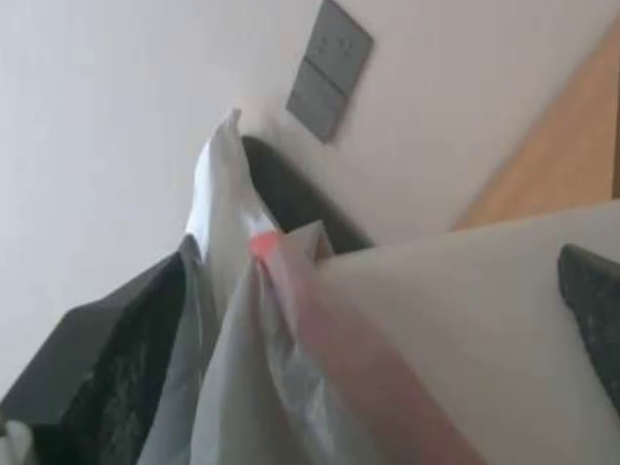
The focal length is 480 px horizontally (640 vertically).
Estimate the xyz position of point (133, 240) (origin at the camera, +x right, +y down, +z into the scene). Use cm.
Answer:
(-44.8, 1.7, 122.4)

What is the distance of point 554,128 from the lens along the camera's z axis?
0.547 m

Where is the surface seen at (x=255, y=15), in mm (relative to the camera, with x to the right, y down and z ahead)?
(-91, -271, 806)

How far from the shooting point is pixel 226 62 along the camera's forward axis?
869 millimetres

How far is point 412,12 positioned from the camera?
2.214 feet

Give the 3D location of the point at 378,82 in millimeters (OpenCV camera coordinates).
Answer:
(107, -175, 744)

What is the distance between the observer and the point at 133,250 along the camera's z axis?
1247 millimetres

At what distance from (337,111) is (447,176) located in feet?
0.658

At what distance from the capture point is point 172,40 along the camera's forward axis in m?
0.907

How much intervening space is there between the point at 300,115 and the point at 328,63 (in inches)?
3.81

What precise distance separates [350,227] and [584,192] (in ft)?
1.750

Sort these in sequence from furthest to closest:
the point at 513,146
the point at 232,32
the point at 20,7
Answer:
1. the point at 20,7
2. the point at 232,32
3. the point at 513,146

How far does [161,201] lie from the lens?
110.6cm

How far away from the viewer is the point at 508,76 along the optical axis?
2.099 ft

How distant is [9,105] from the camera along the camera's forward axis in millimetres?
1235

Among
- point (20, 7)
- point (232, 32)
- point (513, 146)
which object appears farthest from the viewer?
point (20, 7)

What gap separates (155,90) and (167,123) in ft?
0.177

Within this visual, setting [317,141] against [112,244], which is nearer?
[317,141]

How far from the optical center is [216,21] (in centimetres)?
84.5

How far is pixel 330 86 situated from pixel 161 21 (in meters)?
0.346

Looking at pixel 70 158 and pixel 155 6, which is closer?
pixel 155 6

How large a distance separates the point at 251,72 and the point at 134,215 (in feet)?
1.617
